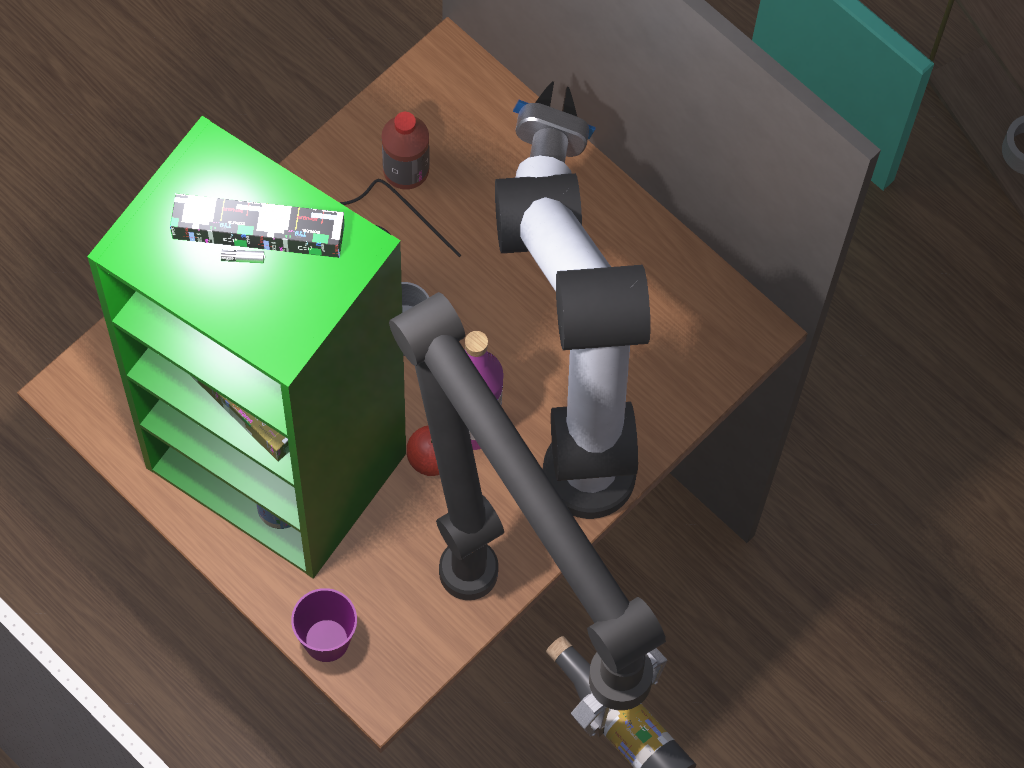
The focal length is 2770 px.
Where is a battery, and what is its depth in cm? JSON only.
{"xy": [242, 256], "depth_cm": 321.1}
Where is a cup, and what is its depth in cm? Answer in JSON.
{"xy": [324, 623], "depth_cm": 379.0}
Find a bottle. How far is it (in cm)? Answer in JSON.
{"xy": [624, 724], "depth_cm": 340.2}
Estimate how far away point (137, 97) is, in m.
5.114
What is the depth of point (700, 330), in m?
3.974
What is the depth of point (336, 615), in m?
3.772
